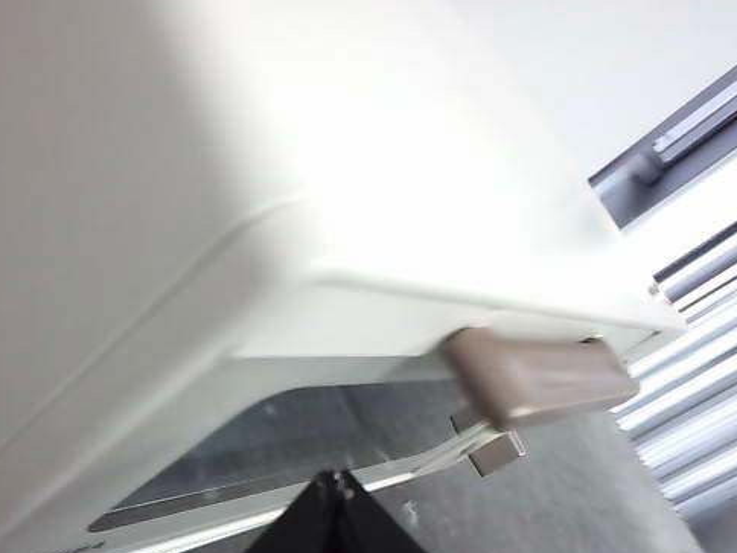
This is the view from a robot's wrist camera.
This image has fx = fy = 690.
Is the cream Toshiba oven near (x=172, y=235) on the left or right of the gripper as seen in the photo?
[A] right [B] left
B
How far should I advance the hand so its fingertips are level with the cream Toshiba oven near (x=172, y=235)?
16 millimeters
